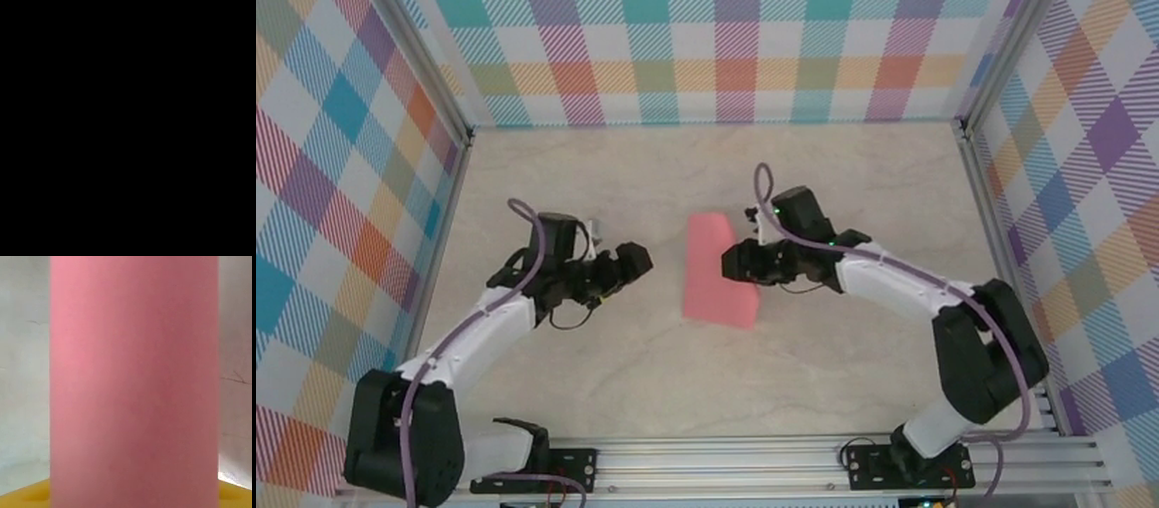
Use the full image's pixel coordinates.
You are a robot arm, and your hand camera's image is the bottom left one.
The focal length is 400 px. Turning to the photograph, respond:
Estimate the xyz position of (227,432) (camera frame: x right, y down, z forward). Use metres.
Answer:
(0.052, 0.026, 0.208)

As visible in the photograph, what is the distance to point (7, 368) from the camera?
1.160 ft

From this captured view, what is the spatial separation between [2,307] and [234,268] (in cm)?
23.1

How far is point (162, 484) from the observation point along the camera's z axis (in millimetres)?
48

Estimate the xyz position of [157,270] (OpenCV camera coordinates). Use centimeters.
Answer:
(0.4, -1.3, 4.6)

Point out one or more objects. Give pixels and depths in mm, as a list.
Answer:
- paper (134, 303): 46 mm

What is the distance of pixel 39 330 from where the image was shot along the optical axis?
1.039 ft

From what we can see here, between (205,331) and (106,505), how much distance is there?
2.4 centimetres

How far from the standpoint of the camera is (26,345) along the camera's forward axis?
0.330 metres

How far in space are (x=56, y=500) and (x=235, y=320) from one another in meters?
0.165

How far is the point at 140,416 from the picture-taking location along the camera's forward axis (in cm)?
4.7

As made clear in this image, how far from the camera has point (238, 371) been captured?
20.1 cm

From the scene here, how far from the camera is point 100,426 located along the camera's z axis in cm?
4.8

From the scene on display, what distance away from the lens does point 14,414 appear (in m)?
0.349
